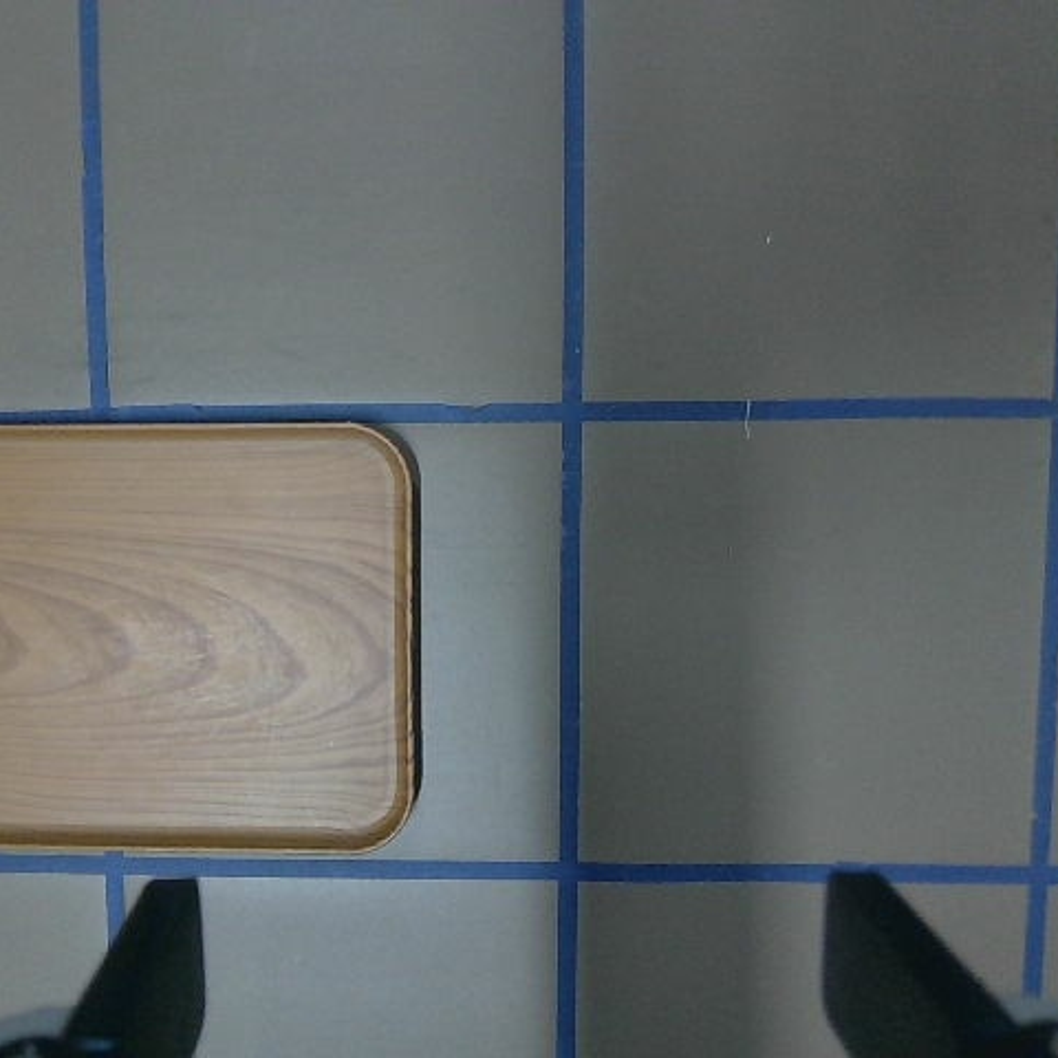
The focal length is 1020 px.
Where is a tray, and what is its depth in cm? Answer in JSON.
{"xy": [115, 638], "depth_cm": 53.5}
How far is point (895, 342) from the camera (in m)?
0.505
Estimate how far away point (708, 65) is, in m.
0.499
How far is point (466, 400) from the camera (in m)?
0.518
